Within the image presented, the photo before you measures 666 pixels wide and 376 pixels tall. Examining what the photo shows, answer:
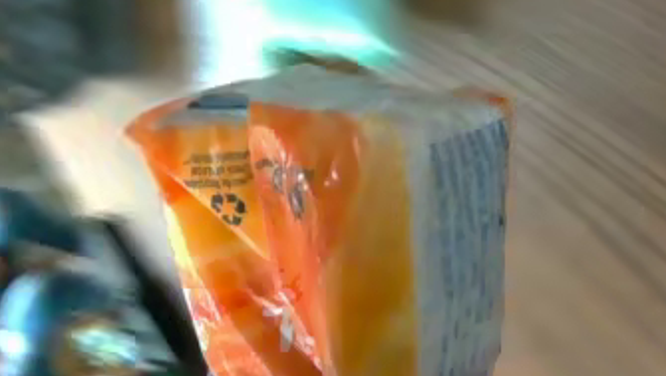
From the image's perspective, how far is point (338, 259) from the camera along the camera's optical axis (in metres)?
0.07

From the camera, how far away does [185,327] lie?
546mm

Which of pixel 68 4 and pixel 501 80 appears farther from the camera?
pixel 68 4

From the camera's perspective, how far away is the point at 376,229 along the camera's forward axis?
71 mm

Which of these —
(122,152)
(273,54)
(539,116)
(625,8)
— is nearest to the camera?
(625,8)

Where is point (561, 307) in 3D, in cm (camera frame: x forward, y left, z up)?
(22.4, -8.2, -4.3)

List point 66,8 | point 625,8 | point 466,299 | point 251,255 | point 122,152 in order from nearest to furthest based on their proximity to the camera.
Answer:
1. point 466,299
2. point 251,255
3. point 625,8
4. point 66,8
5. point 122,152

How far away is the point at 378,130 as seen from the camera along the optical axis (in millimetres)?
69

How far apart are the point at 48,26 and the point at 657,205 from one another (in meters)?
0.40

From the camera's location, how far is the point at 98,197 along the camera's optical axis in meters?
0.68

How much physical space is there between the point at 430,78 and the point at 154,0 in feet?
0.86

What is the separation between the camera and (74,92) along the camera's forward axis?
1.562ft

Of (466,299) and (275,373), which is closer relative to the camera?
(466,299)

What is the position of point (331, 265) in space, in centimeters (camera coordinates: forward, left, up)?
(7.4, 0.0, -0.9)

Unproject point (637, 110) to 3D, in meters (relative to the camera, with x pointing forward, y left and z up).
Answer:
(0.184, -0.090, 0.023)

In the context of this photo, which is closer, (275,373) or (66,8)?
(275,373)

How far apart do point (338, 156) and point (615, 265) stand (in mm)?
162

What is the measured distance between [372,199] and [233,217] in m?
0.04

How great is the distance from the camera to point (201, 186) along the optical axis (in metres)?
0.11

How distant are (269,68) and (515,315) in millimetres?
147

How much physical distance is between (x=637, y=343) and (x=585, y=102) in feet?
0.26

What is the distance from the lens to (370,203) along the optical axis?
7.1 centimetres

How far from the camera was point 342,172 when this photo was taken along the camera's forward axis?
71mm
